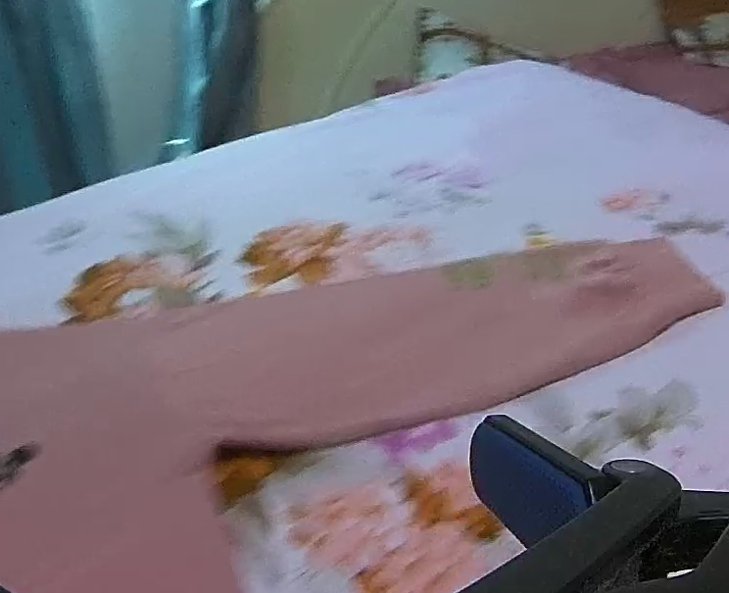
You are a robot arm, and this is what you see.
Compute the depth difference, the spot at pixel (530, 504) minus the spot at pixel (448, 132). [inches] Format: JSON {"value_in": -26.3}
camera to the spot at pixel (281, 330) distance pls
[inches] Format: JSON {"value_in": 20.1}
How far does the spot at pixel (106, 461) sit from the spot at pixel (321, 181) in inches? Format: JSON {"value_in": 15.5}
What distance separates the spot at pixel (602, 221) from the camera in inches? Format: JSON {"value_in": 23.1}
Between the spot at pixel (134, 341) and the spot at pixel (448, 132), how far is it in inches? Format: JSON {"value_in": 17.0}
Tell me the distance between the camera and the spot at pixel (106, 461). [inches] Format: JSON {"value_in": 15.9}
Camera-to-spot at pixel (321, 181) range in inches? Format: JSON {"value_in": 28.2}
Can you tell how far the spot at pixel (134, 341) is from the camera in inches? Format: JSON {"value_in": 20.2}
